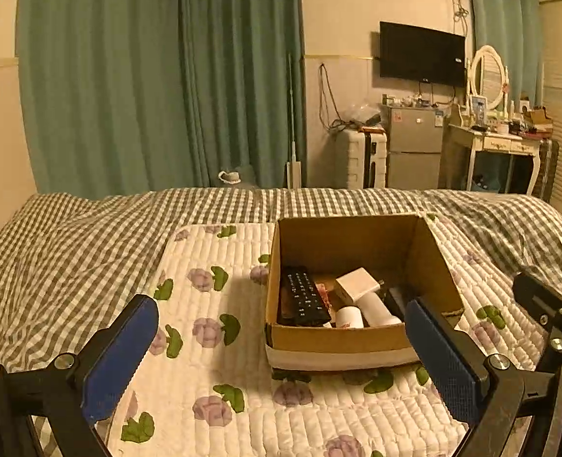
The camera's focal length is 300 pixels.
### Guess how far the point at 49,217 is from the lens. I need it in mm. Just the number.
623

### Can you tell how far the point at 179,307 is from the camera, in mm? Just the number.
392

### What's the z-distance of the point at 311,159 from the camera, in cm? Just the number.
231.4

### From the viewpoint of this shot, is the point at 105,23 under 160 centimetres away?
Yes

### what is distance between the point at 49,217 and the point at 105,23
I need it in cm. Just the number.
99.8

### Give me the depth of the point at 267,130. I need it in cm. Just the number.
225.3

